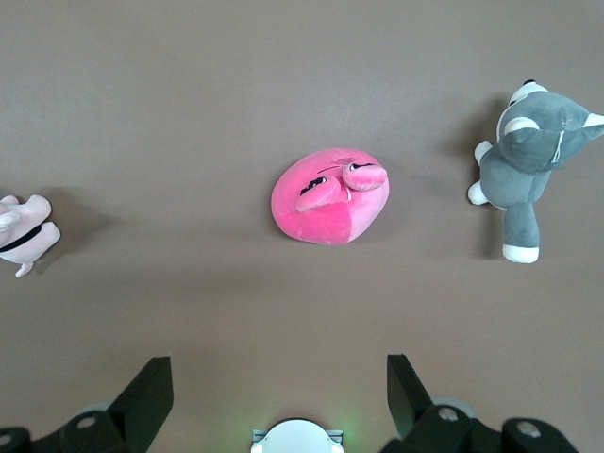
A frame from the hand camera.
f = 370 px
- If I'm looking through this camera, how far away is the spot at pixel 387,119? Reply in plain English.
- 0.631 m, roughly.
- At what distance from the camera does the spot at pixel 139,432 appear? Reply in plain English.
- The depth is 0.120 m.
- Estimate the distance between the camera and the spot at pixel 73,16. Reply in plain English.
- I'd estimate 0.595 m.
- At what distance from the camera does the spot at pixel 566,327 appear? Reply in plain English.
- Around 0.703 m.
